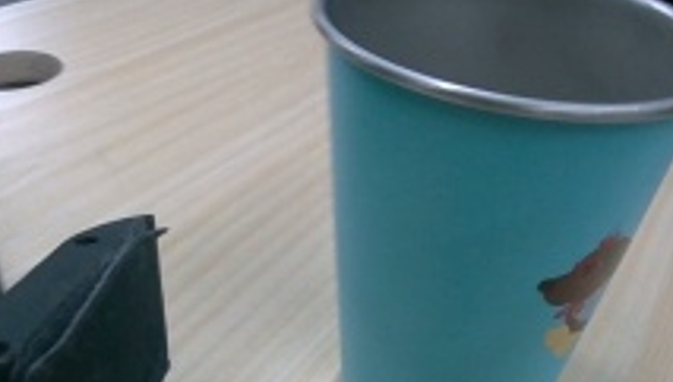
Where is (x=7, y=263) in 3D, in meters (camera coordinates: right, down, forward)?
(-0.112, 0.025, 0.240)

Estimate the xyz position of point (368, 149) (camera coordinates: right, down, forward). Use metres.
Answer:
(0.007, -0.008, 0.136)

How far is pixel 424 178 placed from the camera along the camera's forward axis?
129 mm

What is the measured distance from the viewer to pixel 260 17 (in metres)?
0.454

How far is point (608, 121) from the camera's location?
0.364 ft

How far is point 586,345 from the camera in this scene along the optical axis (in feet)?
0.726

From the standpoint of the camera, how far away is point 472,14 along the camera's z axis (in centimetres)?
18.3

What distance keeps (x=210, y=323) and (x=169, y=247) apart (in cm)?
4.3

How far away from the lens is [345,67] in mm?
132

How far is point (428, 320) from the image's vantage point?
0.150 m

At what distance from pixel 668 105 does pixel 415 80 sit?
0.043m

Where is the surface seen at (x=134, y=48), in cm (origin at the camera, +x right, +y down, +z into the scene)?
(-11.5, -8.1, 39.9)

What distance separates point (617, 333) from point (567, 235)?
4.61 inches

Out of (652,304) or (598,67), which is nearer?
(598,67)

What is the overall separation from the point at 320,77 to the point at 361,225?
24.5cm

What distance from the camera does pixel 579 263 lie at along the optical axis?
13.6cm

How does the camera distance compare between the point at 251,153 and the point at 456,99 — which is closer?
the point at 456,99

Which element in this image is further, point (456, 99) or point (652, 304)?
point (652, 304)

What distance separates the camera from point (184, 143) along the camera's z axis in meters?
0.314

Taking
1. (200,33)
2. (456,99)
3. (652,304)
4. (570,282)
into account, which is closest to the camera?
(456,99)

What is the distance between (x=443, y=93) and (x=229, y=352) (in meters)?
0.128

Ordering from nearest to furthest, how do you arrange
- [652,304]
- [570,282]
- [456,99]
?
[456,99] < [570,282] < [652,304]
